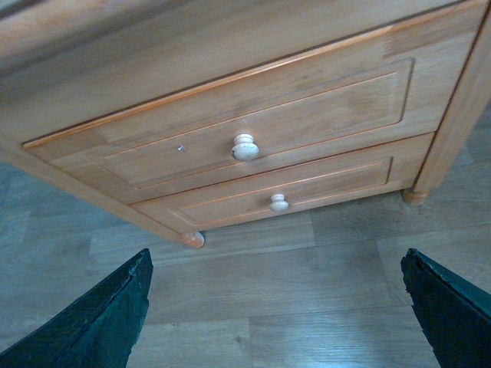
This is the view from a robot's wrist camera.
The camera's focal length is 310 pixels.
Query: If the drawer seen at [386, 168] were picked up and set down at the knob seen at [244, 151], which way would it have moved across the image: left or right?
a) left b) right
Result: a)
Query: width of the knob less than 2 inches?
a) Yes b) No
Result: a)
